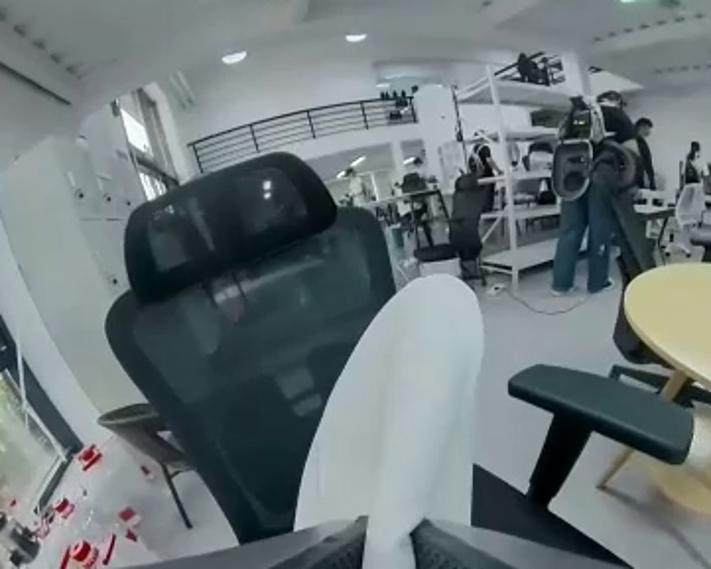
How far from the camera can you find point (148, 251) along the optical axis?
1.404 feet

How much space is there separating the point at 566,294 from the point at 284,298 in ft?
8.096

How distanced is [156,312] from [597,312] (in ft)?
7.971

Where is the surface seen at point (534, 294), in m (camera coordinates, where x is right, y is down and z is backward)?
(1.514, 0.019, -2.295)

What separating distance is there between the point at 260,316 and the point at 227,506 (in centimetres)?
33.3

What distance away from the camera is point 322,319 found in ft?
1.682

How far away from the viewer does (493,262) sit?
2947mm

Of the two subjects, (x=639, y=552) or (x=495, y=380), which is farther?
(x=495, y=380)

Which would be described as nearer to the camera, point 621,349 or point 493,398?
point 621,349

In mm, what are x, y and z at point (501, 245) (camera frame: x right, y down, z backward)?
(1706, -533, -3372)

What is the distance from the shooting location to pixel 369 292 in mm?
539

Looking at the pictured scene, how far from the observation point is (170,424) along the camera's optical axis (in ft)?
1.356

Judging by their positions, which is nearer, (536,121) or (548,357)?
(548,357)

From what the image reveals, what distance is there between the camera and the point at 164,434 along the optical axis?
0.775 metres

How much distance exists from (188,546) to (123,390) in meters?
0.833

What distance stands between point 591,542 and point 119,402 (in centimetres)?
187.9

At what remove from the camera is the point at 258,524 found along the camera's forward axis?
0.400 metres

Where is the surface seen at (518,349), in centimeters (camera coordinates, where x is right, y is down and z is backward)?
(99.7, 35.8, -161.7)

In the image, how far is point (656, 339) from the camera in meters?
0.352

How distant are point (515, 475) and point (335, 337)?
933mm

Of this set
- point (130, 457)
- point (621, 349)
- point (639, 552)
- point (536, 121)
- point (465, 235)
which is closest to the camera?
point (639, 552)

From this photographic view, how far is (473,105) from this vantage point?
2.746 meters

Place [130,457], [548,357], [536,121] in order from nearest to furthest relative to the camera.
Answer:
[130,457] < [548,357] < [536,121]
